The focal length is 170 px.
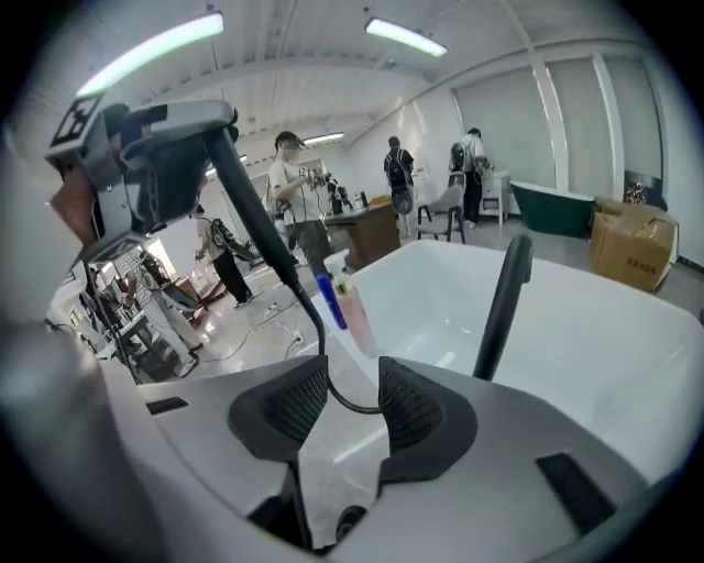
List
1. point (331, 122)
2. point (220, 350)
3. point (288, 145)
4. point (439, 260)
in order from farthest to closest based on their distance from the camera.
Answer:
point (331, 122) > point (220, 350) > point (288, 145) > point (439, 260)

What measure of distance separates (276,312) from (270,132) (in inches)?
142.68

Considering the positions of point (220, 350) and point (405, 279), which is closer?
point (405, 279)

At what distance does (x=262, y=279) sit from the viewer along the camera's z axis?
10.584 ft

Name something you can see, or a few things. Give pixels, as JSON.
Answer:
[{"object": "hose", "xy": [264, 238]}]

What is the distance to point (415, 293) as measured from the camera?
935mm

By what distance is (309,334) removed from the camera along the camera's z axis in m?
1.400

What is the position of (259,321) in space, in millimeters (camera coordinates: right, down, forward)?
(-1132, 541, 1830)

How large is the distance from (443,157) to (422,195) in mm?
952

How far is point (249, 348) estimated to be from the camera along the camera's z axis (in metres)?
1.442

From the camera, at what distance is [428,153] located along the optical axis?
296.7 cm

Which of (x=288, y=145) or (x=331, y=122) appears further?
(x=331, y=122)

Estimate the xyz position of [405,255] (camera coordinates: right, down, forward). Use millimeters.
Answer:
(298, -121, 912)

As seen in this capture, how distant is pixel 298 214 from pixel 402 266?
112.9 cm

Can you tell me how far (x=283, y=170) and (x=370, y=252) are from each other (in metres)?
1.106

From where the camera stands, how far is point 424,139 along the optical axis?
2.846m

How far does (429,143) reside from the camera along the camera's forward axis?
9.224 ft

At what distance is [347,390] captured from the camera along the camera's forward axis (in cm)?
87.0
